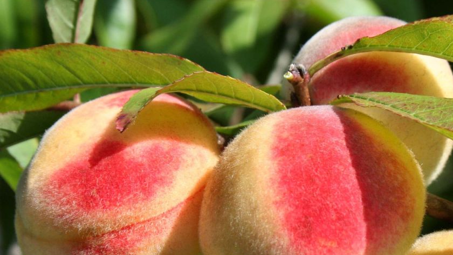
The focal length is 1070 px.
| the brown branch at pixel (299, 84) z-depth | 29 cm |
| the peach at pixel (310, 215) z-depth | 26 cm |
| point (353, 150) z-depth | 27 cm |
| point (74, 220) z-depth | 27 cm |
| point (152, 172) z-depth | 27 cm |
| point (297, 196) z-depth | 26 cm |
